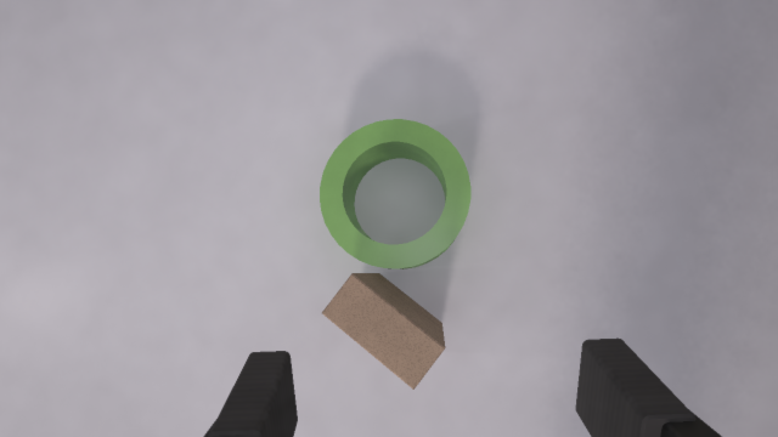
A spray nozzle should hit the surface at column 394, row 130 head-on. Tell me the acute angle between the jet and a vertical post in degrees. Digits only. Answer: 0
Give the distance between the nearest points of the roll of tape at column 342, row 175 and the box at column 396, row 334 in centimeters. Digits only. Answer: 0.5
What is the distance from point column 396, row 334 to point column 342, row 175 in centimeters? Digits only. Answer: 13.4
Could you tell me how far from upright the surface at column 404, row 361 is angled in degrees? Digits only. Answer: 90
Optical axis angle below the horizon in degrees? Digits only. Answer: 81
